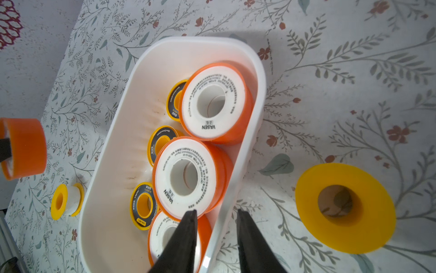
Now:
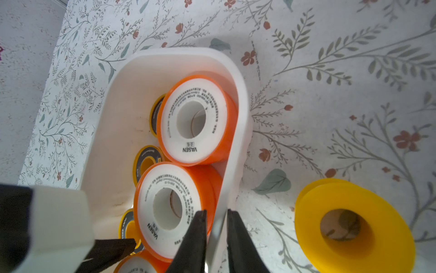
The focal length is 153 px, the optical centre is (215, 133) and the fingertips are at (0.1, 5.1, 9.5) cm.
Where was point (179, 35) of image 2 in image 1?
[198, 28]
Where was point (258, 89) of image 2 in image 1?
[270, 82]
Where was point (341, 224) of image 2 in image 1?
[335, 203]
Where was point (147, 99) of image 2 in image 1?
[166, 83]
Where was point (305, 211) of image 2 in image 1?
[305, 186]
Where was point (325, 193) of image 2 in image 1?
[324, 171]
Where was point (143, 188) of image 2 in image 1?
[162, 159]
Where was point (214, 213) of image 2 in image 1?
[224, 187]
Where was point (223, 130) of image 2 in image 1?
[240, 112]
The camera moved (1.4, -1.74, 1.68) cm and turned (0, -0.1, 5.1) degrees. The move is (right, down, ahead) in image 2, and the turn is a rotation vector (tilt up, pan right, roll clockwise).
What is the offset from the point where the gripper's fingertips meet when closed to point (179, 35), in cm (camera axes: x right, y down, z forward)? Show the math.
In image 1: (198, 28)
Lens distortion: small, but non-square pixels can throw off triangulation
Depth by eye ≈ 22.8 cm
Right of the camera ≈ -5.5 cm
Down from the camera ≈ -13.7 cm
Offset = (right, down, depth) − fingertips = (-5.5, -13.7, 22.8) − (0.1, 5.1, 9.5) = (-5.6, -18.8, 13.3) cm
Would closing now pinch that exact spot? no
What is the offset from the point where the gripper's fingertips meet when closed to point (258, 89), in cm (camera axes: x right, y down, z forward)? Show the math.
In image 1: (270, 82)
Lens distortion: small, but non-square pixels can throw off triangulation
Depth by eye ≈ 16.0 cm
Right of the camera ≈ 4.5 cm
Down from the camera ≈ -4.3 cm
Offset = (right, down, depth) − fingertips = (4.5, -4.3, 16.0) − (0.1, 5.1, 9.5) = (4.4, -9.4, 6.5) cm
Would closing now pinch that exact spot? no
